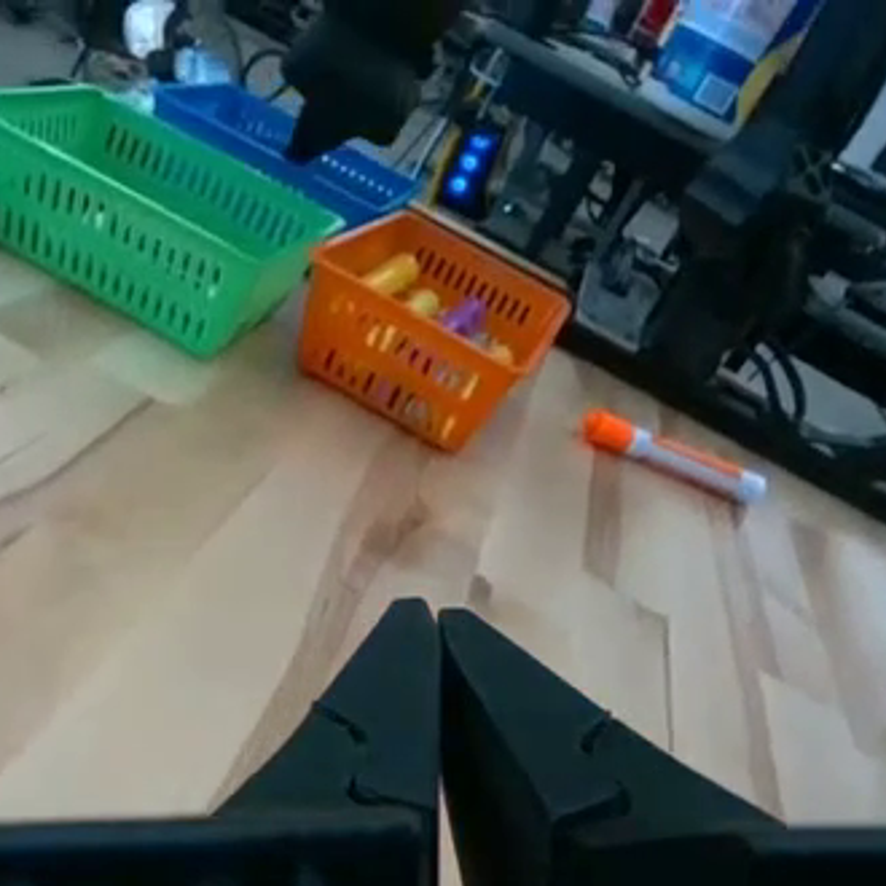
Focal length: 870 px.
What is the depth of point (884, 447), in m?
0.594
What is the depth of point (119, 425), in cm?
32.0
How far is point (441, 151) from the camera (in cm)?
105.9
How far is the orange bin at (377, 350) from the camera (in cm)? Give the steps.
True size: about 10.2 cm
Opposite edges: (313, 263), (518, 380)
Size in the image = sqrt((518 - 313)^2 + (380 - 263)^2) = 236 px
Distance = focal length * true size / size in the image = 870 * 10.2 / 236 = 37.6 cm
